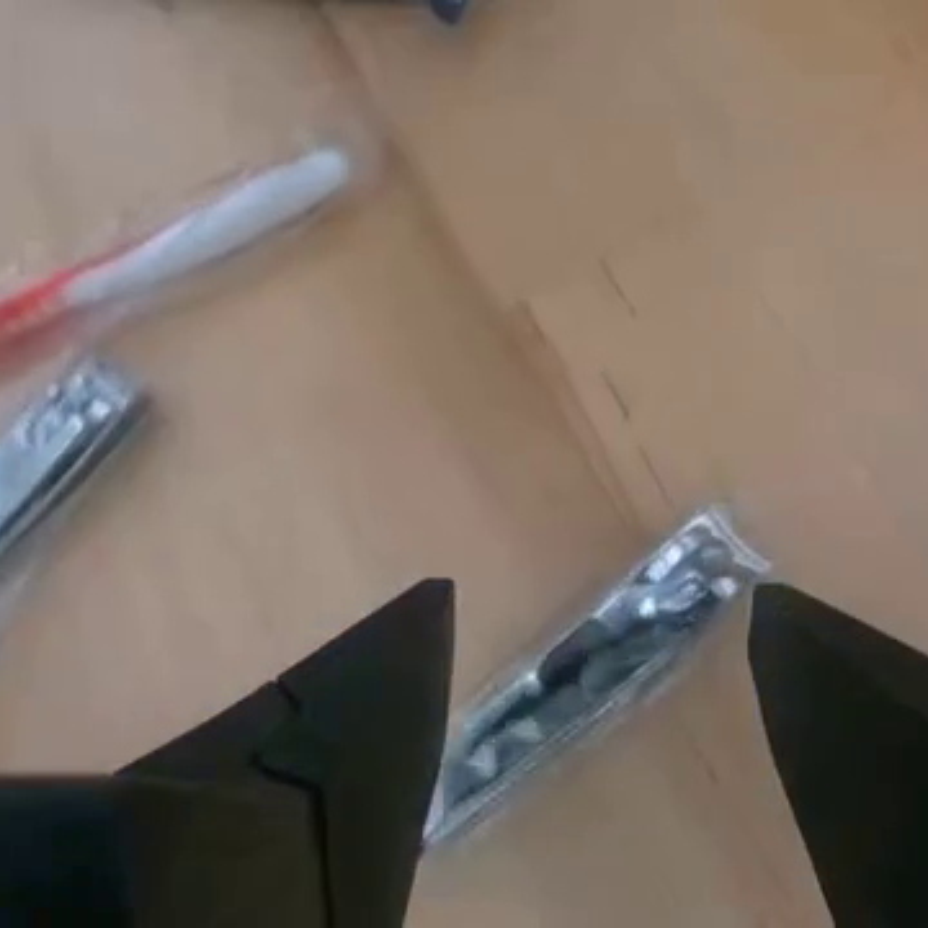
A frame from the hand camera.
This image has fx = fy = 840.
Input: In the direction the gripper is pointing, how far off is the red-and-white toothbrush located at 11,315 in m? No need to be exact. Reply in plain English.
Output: Roughly 0.07 m.
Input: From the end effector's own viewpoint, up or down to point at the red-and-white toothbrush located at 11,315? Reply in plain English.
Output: Shift up, then it points at the red-and-white toothbrush located at 11,315.
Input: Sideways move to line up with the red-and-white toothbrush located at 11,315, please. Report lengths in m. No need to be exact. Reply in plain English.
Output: Should be 0.12 m to the left.
